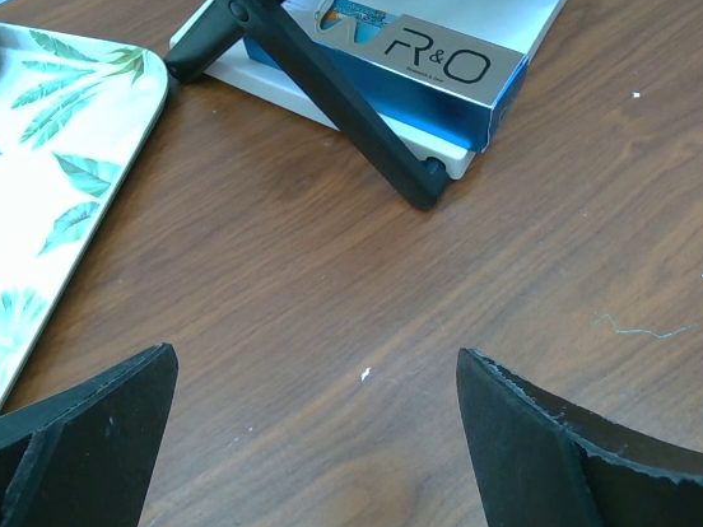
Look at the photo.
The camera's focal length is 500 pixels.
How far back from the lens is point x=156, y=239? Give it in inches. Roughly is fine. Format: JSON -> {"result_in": 13}
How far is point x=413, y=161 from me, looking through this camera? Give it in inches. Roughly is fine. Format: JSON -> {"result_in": 12}
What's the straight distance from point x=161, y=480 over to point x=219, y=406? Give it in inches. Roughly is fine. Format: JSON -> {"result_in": 2}
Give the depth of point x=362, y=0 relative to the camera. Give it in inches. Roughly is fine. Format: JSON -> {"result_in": 15}
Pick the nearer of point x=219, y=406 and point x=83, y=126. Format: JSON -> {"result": "point x=219, y=406"}
